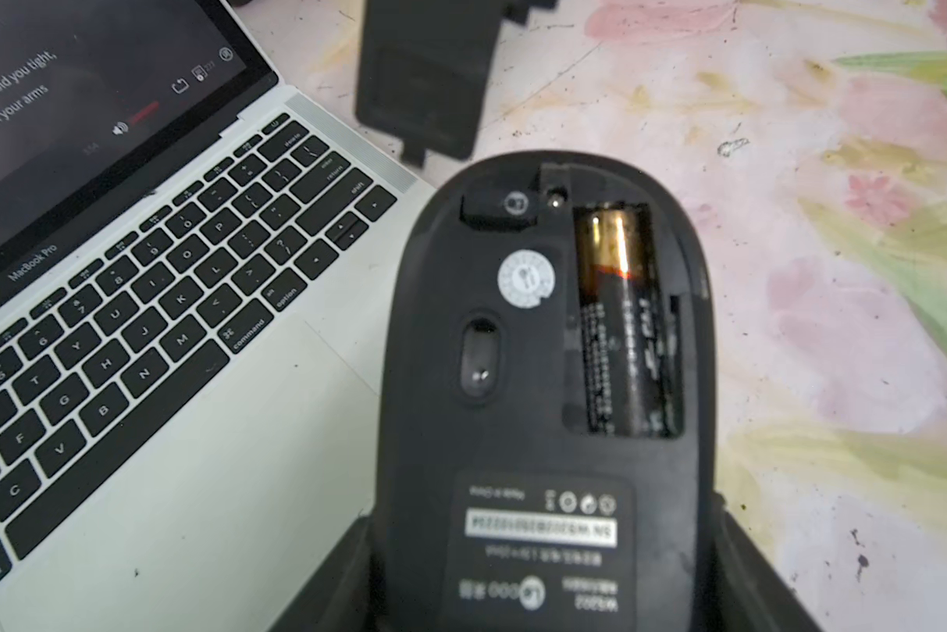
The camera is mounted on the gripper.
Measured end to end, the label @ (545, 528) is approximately 2.7 centimeters.
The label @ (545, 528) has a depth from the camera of 7.9 centimeters.
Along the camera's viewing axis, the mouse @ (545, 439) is 8.4 centimeters out.
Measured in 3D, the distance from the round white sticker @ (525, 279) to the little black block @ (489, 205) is 1.5 centimeters.
